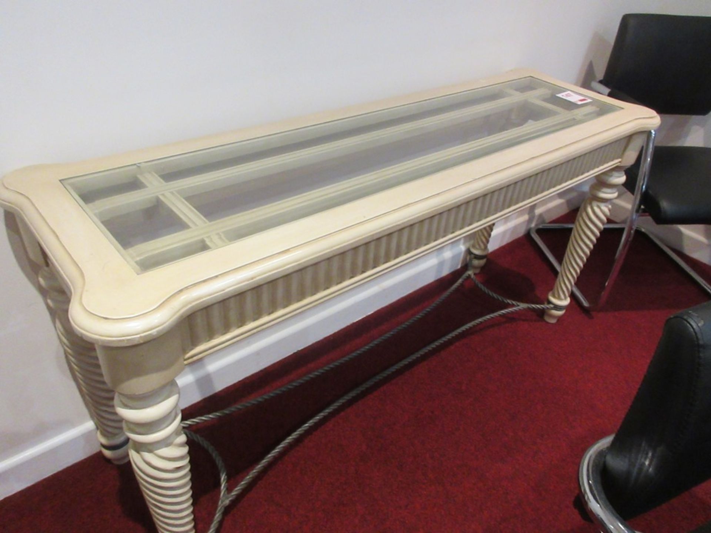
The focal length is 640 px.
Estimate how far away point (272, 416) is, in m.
1.629
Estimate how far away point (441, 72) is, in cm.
164.2
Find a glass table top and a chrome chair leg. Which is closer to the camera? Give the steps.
Glass table top: at (310, 167), depth ≈ 124.0 cm
Chrome chair leg: at (624, 239), depth ≈ 189.9 cm
Compare the depths: 124.0 < 189.9
Closer to the camera: glass table top
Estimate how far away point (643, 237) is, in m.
2.541
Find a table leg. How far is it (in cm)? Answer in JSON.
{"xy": [85, 371], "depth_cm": 126.9}
